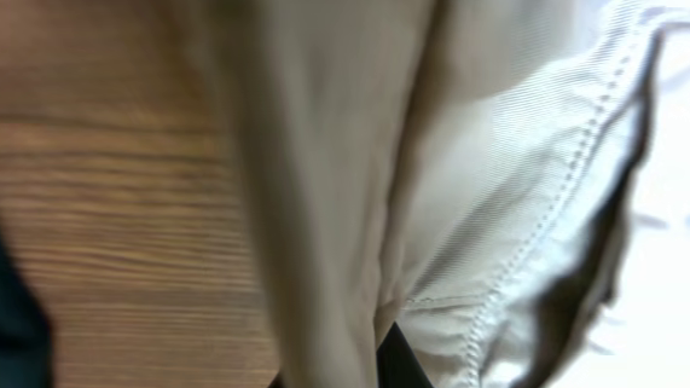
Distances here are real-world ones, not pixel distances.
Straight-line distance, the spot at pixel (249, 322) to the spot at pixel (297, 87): 10.1 cm.
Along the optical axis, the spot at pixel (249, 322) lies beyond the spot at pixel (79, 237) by 2.1 cm.
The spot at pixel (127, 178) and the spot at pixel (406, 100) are 9.0 cm apart.
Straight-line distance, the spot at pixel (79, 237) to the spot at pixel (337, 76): 10.8 cm.
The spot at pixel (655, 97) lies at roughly 10.7 cm from the camera.
